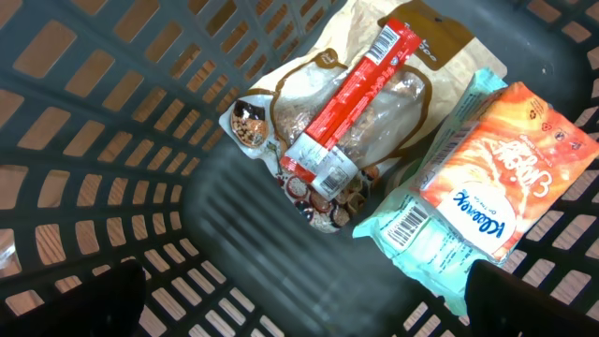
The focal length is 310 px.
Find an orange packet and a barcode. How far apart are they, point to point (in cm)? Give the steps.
Orange packet: pixel (518, 153), depth ≈ 14.6 cm
Barcode: pixel (387, 38), depth ≈ 25.9 cm
Offset across the image ≈ 10.9 cm
Depth offset = 25.9 - 14.6 = 11.3 cm
Distance = √(offset across the image² + depth offset²) = √(10.9² + 11.3²) = 15.7 cm
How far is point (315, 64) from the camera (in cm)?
28.2
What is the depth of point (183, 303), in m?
0.21
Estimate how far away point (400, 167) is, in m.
0.27
